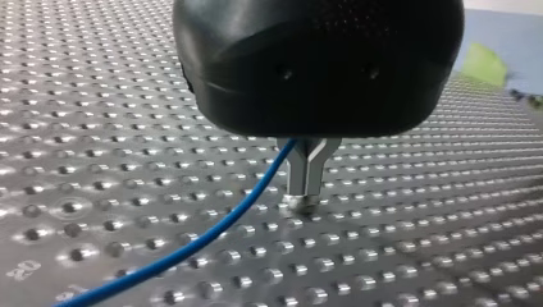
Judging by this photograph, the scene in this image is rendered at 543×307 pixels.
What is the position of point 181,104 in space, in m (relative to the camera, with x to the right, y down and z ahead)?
(-0.069, -0.045, 0.283)

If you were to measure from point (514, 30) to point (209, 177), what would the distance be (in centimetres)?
91.8

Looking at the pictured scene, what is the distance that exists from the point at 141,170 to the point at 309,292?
107 mm

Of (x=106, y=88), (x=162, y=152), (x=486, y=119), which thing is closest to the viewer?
(x=162, y=152)

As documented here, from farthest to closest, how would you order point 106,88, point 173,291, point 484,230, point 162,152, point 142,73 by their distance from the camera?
point 142,73, point 106,88, point 484,230, point 162,152, point 173,291

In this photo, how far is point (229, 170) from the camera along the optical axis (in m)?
0.23

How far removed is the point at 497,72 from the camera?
2.257 feet

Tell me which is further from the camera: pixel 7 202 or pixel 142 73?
pixel 142 73

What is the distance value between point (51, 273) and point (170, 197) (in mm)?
65

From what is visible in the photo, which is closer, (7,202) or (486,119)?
(7,202)

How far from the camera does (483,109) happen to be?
1.665 feet

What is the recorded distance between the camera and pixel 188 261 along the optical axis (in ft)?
0.53

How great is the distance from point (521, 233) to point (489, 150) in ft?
0.47

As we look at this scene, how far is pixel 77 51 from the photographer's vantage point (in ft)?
1.02

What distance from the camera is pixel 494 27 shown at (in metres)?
0.87

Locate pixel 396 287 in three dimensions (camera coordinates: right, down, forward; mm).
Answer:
(56, 57, 182)

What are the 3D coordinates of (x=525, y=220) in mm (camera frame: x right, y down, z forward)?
(176, 39, 275)

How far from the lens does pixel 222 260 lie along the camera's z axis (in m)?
0.17

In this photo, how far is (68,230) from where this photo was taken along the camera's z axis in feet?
0.52

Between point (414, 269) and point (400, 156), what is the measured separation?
0.430ft

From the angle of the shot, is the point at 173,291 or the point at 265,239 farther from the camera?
the point at 265,239

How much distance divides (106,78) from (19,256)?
0.575 feet

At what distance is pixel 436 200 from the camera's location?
26.4 cm
